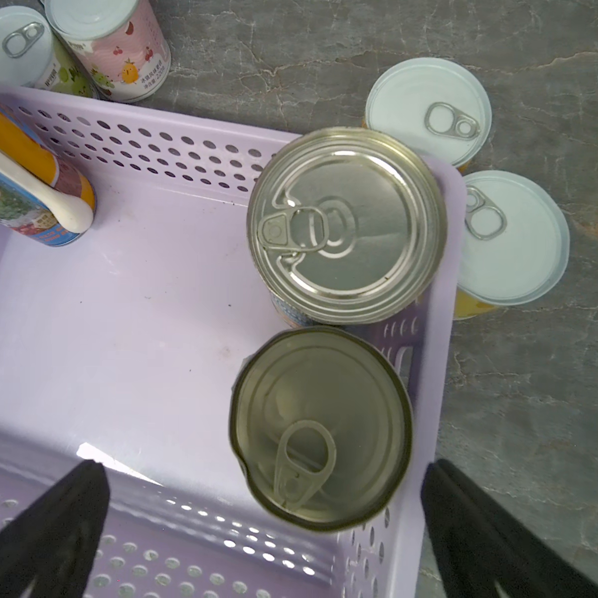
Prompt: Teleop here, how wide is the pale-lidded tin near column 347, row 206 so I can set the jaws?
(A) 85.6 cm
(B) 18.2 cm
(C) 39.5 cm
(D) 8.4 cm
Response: (D)

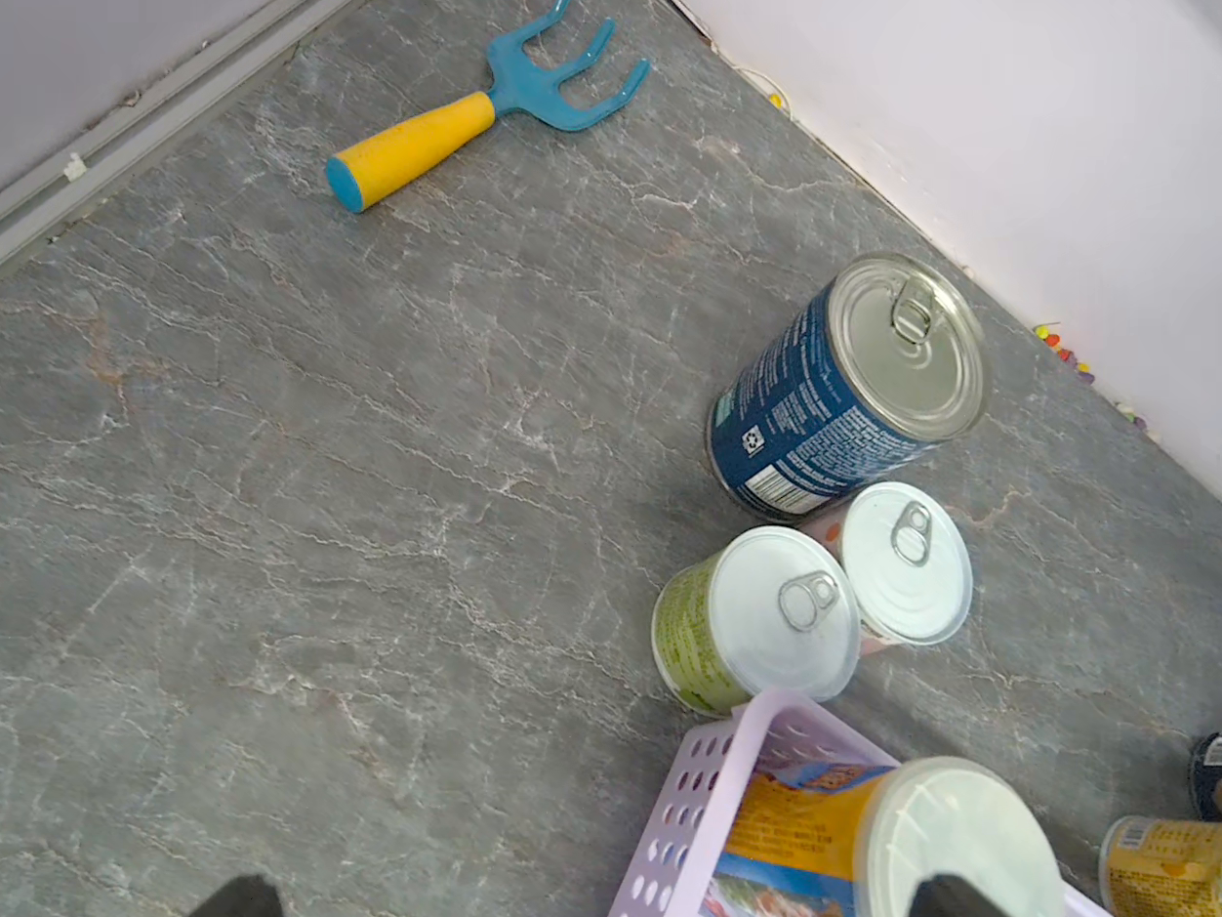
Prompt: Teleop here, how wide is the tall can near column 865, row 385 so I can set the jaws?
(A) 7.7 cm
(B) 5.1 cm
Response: (A)

